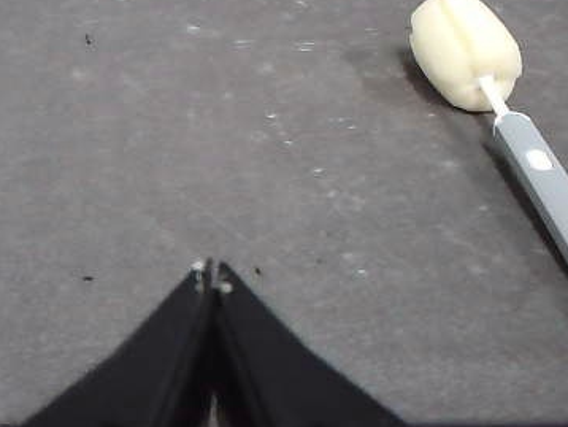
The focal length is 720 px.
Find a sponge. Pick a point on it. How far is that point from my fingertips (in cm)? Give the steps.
Where the fingertips would meet: pixel (217, 315), depth ≈ 12.3 cm
Sponge: pixel (462, 45), depth ≈ 41.3 cm
Ahead = object depth - fingertip depth = 41.3 - 12.3 = 29.0 cm
Right of the fingertips ≈ 14.2 cm
Down from the fingertips ≈ -8.5 cm
Distance = √(ahead² + right² + down²) = √(29.0² + 14.2² + (-8.5)²) = 33.4 cm
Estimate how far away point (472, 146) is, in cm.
39.7
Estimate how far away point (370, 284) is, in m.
0.303
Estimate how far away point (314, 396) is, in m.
0.085
